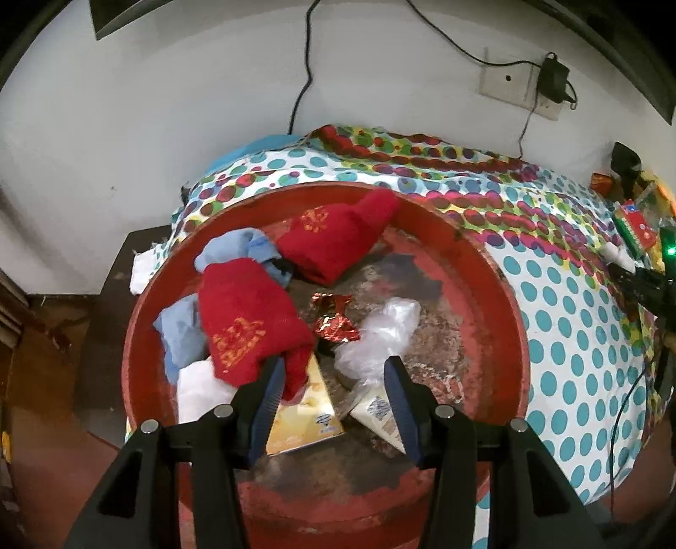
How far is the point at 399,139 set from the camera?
0.35 m

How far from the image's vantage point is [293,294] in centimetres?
23.0

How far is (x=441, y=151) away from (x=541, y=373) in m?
0.35

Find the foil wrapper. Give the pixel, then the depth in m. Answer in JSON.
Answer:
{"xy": [333, 318], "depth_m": 0.175}

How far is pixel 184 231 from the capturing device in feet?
0.87

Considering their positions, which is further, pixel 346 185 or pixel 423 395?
pixel 346 185

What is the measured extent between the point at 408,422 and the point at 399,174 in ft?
1.05

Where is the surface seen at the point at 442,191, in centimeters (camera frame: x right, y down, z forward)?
(14.1, -12.8, 29.6)

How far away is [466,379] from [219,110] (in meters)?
0.48

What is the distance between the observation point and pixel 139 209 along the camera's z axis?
475 mm

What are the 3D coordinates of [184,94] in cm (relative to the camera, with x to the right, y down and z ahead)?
(-23.8, -31.4, 27.2)

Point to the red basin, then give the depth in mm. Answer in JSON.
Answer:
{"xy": [502, 295], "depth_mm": 180}

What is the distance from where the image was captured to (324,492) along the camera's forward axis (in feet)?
0.47

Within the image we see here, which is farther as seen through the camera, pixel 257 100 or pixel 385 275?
pixel 257 100

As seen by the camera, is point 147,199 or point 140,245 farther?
point 140,245

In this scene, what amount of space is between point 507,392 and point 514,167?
15.61 inches

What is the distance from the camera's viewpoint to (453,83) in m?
0.26

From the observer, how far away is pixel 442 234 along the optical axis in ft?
0.75

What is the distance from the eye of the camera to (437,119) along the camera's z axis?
319 mm
